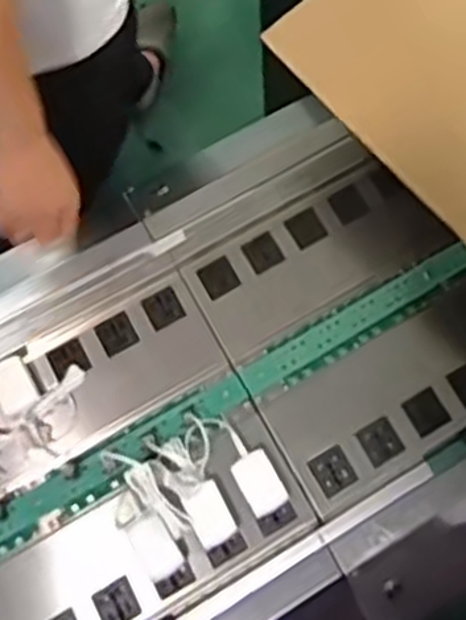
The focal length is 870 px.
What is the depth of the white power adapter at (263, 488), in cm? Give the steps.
Edges: (242, 454), (275, 512)
Actual size ≈ 6.9 cm
Size in pixels = √((275 − 242)² + (512 − 454)²) = 67 px
Distance = focal length × actual size / size in pixels = 870 × 6.9 / 67 = 89.6 cm
